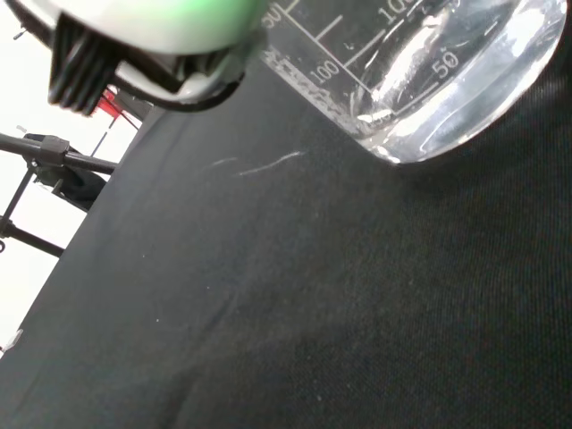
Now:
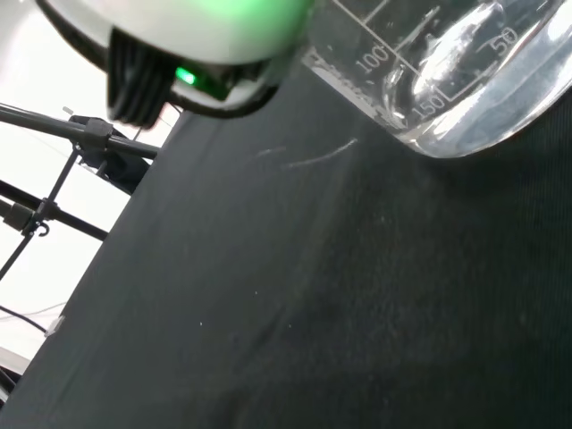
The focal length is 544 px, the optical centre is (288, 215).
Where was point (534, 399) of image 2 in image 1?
[414, 340]
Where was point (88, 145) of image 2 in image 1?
[44, 161]
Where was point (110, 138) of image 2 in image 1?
[66, 155]
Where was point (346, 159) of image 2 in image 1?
[287, 166]
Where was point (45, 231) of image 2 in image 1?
[1, 247]
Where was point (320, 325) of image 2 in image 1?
[261, 307]
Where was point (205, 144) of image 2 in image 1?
[162, 157]
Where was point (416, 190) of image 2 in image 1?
[342, 190]
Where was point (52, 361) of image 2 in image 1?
[10, 372]
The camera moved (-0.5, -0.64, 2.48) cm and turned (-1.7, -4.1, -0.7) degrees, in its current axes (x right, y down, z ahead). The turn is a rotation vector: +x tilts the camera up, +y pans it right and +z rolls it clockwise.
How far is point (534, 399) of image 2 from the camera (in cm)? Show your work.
Same point in image 1: (414, 340)
Lens distortion: small
With the camera's turn undone = (414, 340) rotated by (1.7, 4.1, 0.7) degrees = (453, 327)
Disparity in x = 453 − 534 = -81 px
Pixels from centre = 453 − 288 = 165 px
Depth = (focal length × move right − pixels from centre × move ahead) ÷ disparity = (544 × (-0.5) − 165 × 2.48) ÷ (-81) = (-272 − 409.2) ÷ (-81) = -681.2 ÷ (-81) = 8.4 cm
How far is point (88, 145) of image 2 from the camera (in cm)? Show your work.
Same point in image 1: (44, 161)
Lens distortion: small
With the camera's turn undone = (44, 161) rotated by (1.7, 4.1, 0.7) degrees = (89, 144)
Disparity in x = 89 − 88 = 1 px, too small to triangulate
Depth by eye ≈ 72.8 cm
